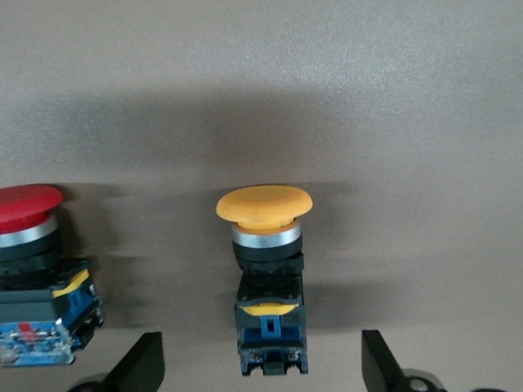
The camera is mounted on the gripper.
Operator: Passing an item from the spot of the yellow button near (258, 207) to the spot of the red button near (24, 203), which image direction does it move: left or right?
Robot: Left
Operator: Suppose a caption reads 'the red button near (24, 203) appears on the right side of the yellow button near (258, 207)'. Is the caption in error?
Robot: Yes
